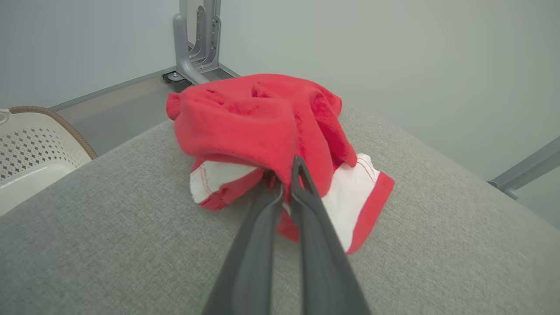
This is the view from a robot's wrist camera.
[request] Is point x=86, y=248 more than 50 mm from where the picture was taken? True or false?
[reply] true
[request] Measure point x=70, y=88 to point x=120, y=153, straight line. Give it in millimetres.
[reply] 510 mm
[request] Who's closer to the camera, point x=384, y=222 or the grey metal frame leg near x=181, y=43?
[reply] point x=384, y=222
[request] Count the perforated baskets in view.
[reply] One, partly visible
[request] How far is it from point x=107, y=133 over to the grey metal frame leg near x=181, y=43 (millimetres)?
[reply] 339 mm
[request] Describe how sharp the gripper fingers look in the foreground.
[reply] The gripper fingers look blurry, especially toward the bottom of the photo.
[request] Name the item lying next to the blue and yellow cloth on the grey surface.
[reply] The cloth is red and white, not blue and yellow
